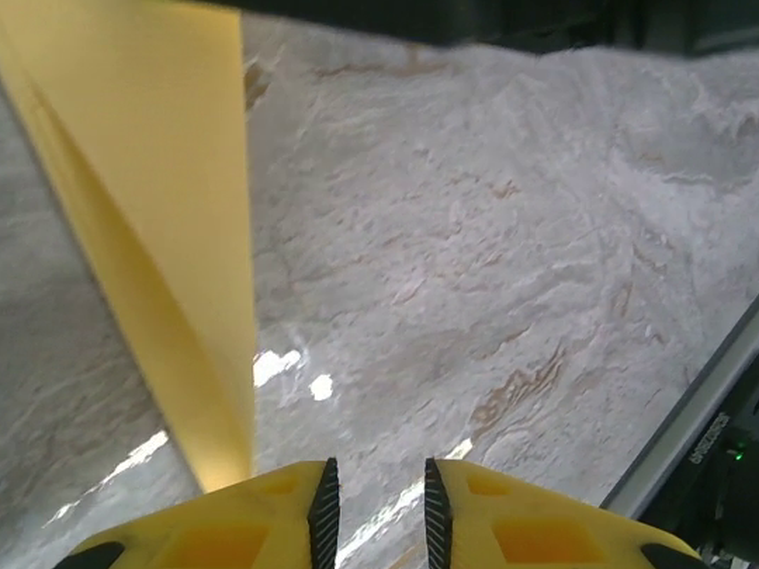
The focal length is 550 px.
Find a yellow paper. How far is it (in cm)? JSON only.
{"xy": [124, 83], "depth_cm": 9.8}
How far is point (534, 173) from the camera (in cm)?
17.8
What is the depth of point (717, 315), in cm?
29.5
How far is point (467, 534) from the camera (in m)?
0.064
